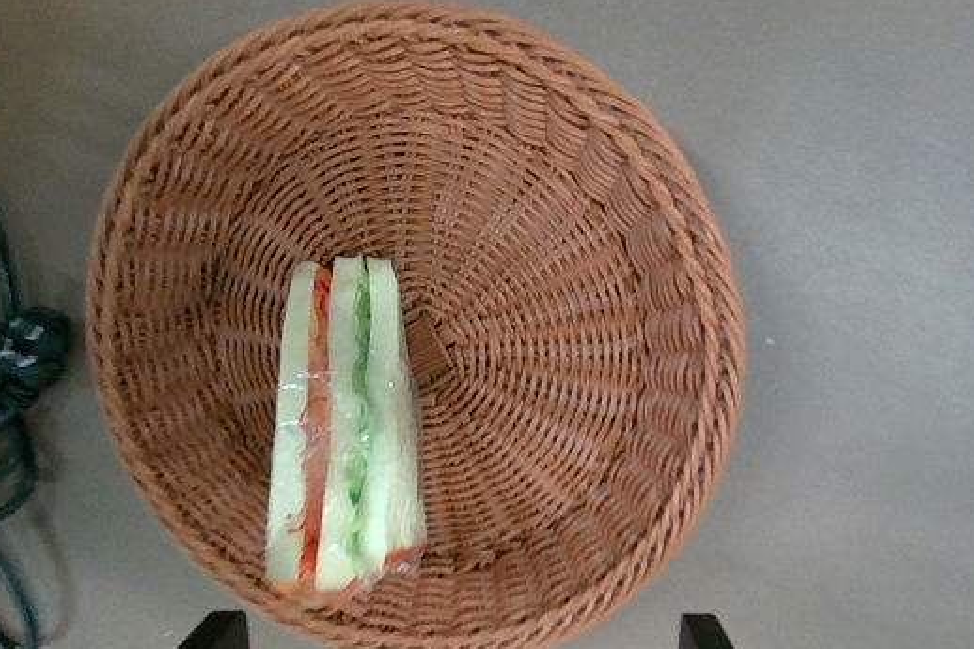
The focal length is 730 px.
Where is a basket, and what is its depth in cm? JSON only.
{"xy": [433, 136], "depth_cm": 33.2}
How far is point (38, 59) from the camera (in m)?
0.361
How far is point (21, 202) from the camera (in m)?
0.382
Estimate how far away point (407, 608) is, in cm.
36.5
